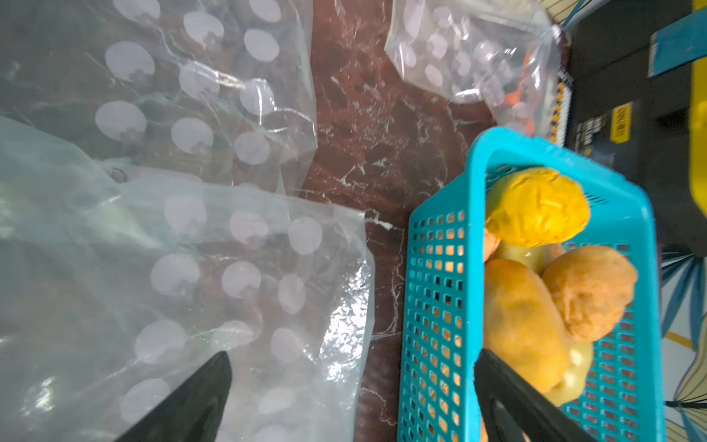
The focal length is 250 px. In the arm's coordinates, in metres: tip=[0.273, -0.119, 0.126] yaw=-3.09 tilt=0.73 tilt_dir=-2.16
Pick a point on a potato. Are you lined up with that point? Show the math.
Potato: at (590, 278)
Going straight down, the gripper lands at: (285, 301)
Gap right in the picture ≈ 0.216 m
Gap up in the picture ≈ 0.015 m
Picture right, in the arm's axes = (cos(yaw), sin(yaw)) = (cos(-3.09), sin(-3.09)) = (-0.999, -0.052)
Picture up, in the arm's axes = (-sin(yaw), cos(yaw)) = (0.052, -0.999)
Move = gap right · picture right + gap up · picture up = 0.216 · (-0.999, -0.052) + 0.015 · (0.052, -0.999) = (-0.215, -0.026) m
Target = tip + move = (0.273, -0.119) + (-0.215, -0.026) = (0.058, -0.145) m
Length of the move = √((-0.215)² + (-0.026)²) = 0.217 m
Lined up (within 0.02 m)? 0.217 ≥ 0.02, so no
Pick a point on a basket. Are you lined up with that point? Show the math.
Basket: at (617, 410)
Going straight down, the gripper lands at: (285, 301)
Gap right in the picture ≈ 0.309 m
Gap up in the picture ≈ -0.115 m
Picture right, in the arm's axes = (cos(yaw), sin(yaw)) = (cos(-3.09), sin(-3.09)) = (-0.999, -0.052)
Picture up, in the arm's axes = (-sin(yaw), cos(yaw)) = (0.052, -0.999)
Move = gap right · picture right + gap up · picture up = 0.309 · (-0.999, -0.052) + (-0.115) · (0.052, -0.999) = (-0.315, 0.099) m
Target = tip + move = (0.273, -0.119) + (-0.315, 0.099) = (-0.042, -0.020) m
Length of the move = √((-0.315)² + 0.099²) = 0.330 m
Lined up (within 0.02 m)? 0.330 ≥ 0.02, so no
